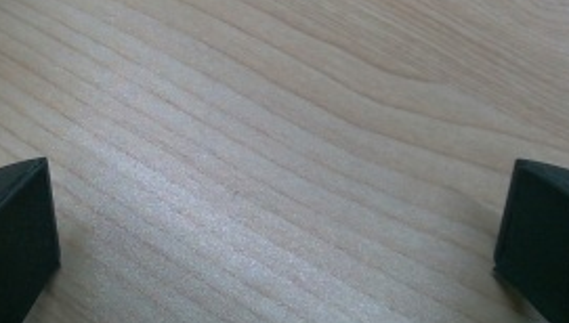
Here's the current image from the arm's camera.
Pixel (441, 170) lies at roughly 11 cm from the camera.
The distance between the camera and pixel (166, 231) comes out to 10 cm.
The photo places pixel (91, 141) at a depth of 10 cm.
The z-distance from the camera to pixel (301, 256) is 10 cm.
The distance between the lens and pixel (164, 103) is 11 cm.
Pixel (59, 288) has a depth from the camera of 9 cm.
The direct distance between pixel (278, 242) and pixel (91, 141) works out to 5 cm.
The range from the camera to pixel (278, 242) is 10 cm.
